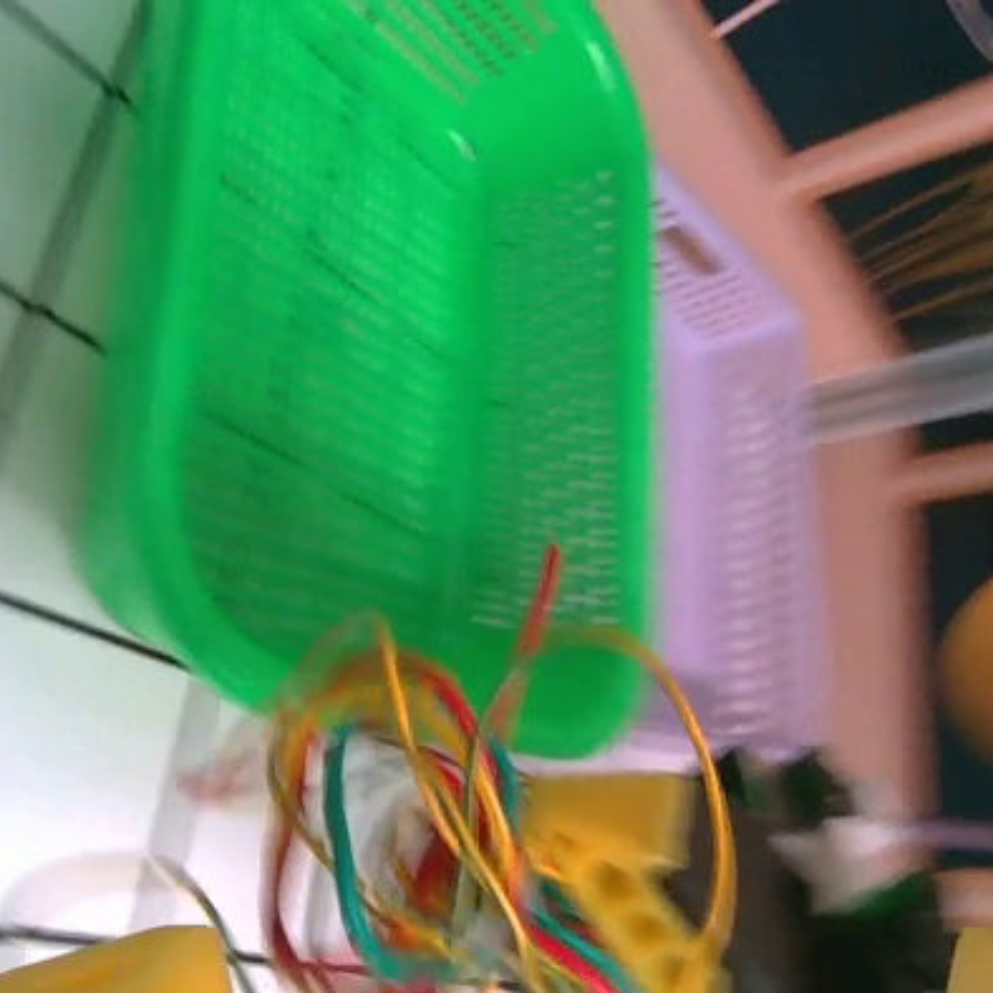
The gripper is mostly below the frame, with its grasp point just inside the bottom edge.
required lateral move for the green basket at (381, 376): Left.
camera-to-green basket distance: 472 mm.
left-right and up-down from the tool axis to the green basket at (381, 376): Left: 95 mm, down: 38 mm.
